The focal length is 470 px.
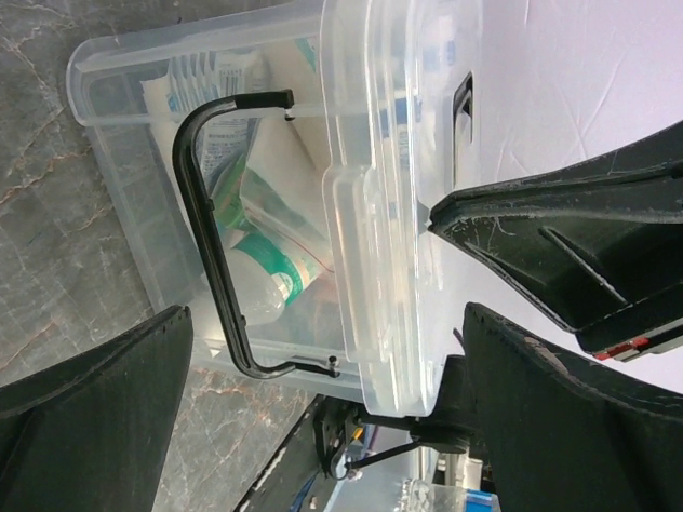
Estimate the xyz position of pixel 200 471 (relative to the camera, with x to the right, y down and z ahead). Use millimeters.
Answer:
(-81, 124, 265)

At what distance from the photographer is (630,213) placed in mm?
150

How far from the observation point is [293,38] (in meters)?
0.136

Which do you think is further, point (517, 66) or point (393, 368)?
point (517, 66)

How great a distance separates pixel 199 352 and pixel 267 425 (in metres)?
0.117

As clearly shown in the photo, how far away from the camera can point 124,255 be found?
0.674 feet

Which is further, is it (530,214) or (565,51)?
(565,51)

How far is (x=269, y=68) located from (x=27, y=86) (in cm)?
9.0

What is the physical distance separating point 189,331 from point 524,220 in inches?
4.68

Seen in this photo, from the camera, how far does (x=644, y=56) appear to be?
1.901 feet

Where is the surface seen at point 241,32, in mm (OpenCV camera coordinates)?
(-31, -70, 145)

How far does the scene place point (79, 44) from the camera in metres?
0.179

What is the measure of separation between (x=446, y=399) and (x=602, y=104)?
1.456ft

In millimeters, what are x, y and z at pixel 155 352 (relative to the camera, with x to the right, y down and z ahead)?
(-47, 24, 116)

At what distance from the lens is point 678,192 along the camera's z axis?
0.490 ft

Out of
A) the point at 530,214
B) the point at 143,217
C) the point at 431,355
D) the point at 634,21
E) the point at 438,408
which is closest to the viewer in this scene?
the point at 530,214

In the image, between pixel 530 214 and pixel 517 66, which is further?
pixel 517 66

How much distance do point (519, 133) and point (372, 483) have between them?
0.512 m

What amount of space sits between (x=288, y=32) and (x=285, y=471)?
33.3 cm

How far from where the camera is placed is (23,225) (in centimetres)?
16.2

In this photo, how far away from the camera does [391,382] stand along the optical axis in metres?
0.171

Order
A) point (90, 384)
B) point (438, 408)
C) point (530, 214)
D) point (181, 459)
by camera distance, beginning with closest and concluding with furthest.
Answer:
1. point (90, 384)
2. point (530, 214)
3. point (181, 459)
4. point (438, 408)

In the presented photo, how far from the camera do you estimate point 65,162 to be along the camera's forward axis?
0.577ft
